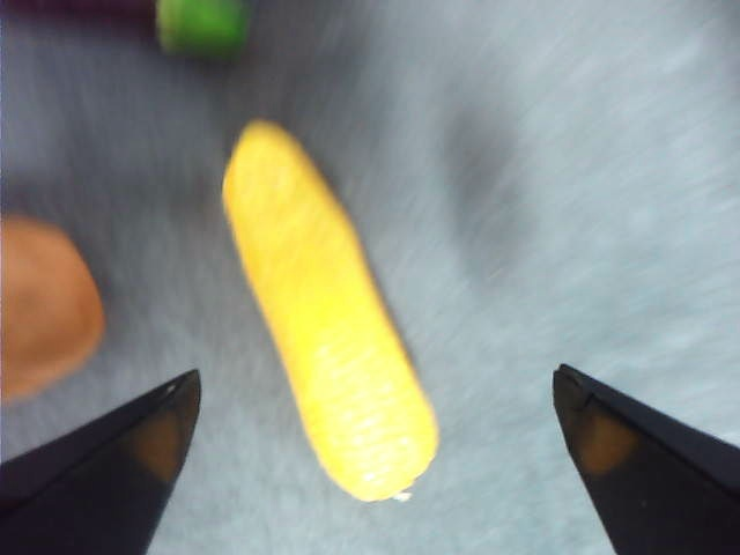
To be in line with the brown potato @ (41, 303), the fingertips should slide 9.4 centimetres left.
The gap between the jaw tips and the yellow corn cob @ (330, 312) is about 4.4 centimetres.
For the fingertips to be even with the brown potato @ (41, 303), the arm must advance 2.1 centimetres.
